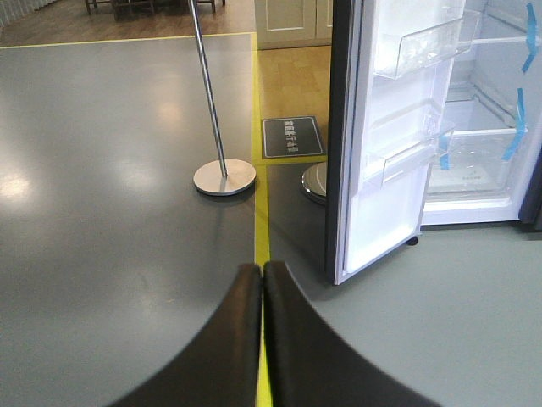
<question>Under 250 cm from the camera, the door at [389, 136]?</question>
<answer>Yes.</answer>
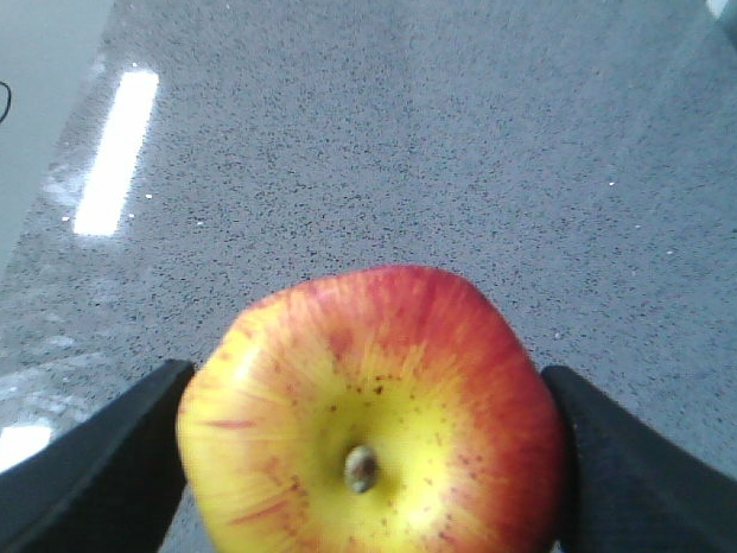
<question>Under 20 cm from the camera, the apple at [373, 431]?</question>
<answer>Yes.</answer>
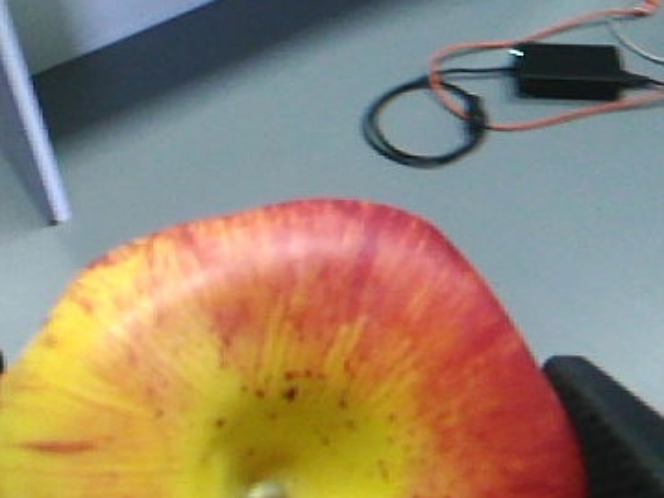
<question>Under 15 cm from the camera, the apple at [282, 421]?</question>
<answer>Yes.</answer>
